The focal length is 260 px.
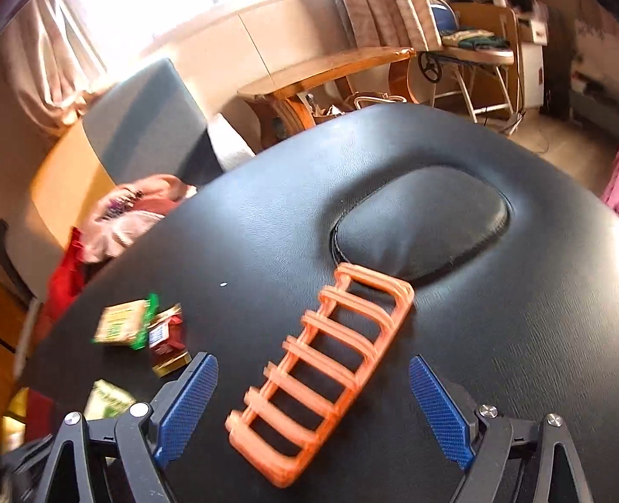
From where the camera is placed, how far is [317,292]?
0.613ft

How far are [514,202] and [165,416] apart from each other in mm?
270

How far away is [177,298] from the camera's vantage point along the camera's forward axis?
23.9cm

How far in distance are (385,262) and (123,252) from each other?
1.385 feet

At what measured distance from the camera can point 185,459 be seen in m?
0.13

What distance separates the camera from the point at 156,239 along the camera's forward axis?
34.5 centimetres

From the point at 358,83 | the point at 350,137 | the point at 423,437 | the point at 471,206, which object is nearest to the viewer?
the point at 423,437

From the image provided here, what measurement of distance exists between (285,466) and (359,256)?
5.92 inches

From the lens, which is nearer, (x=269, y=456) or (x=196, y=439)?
(x=269, y=456)

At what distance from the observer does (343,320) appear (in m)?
0.17

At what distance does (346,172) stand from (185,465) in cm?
30.6

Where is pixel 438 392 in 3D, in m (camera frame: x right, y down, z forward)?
(0.046, 0.048, 0.075)

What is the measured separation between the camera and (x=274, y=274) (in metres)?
0.21

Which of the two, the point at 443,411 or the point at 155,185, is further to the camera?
the point at 155,185

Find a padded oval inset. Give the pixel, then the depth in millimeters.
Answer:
[425,229], 190 millimeters

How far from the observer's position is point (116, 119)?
2.107 feet

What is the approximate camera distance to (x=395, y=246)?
19.1cm

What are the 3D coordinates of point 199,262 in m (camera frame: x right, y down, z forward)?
(-0.116, 0.010, 0.262)

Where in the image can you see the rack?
[326,375]
